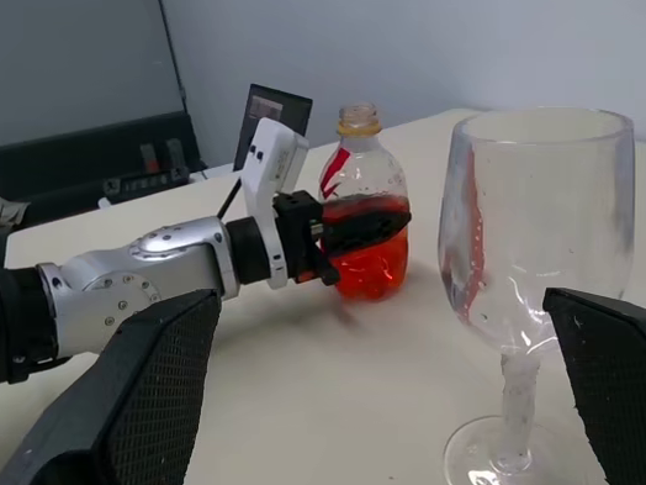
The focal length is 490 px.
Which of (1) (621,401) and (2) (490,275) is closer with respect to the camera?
(1) (621,401)

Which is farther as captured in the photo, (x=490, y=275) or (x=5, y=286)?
(x=5, y=286)

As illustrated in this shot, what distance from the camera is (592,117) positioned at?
17.2 centimetres

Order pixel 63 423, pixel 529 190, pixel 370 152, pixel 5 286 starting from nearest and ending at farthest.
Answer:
pixel 63 423 → pixel 529 190 → pixel 5 286 → pixel 370 152

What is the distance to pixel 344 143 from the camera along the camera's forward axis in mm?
347

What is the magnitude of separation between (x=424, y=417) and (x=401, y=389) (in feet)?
0.087

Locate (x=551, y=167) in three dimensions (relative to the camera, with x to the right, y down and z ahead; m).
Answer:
(0.069, -0.023, 0.145)

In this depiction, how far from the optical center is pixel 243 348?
353 millimetres

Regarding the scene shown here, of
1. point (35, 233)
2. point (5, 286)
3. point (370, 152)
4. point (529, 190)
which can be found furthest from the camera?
point (35, 233)

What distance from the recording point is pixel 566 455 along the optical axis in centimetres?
24.4

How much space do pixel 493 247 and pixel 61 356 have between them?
0.254m

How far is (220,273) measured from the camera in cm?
32.3

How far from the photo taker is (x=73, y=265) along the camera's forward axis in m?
0.294

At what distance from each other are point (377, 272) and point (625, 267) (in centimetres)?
22.5

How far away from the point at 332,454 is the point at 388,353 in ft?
0.292

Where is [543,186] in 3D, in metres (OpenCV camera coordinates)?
(0.068, -0.017, 0.149)

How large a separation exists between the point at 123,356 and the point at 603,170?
142 millimetres

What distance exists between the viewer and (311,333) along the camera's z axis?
1.182 feet

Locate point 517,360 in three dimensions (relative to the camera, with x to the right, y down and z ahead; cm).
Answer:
(8.1, 4.9, 19.8)

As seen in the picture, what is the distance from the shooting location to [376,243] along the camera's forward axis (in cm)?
37.0

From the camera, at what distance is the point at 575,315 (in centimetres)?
9.0

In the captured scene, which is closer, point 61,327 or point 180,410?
point 180,410
